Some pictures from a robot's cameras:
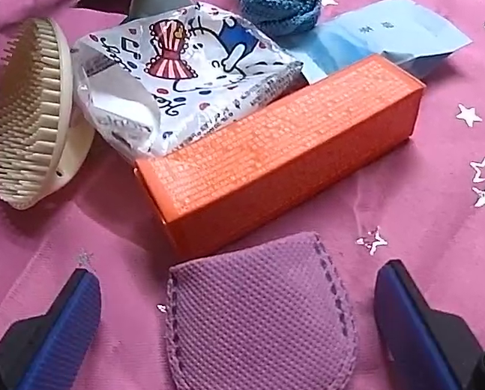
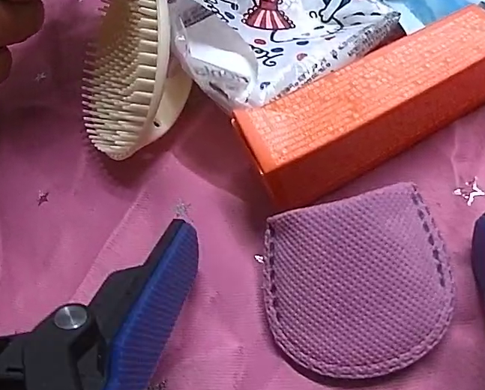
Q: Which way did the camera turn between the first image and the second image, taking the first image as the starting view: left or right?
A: left
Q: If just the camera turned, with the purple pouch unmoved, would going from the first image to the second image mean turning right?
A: no
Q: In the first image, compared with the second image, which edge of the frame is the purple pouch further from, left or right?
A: right
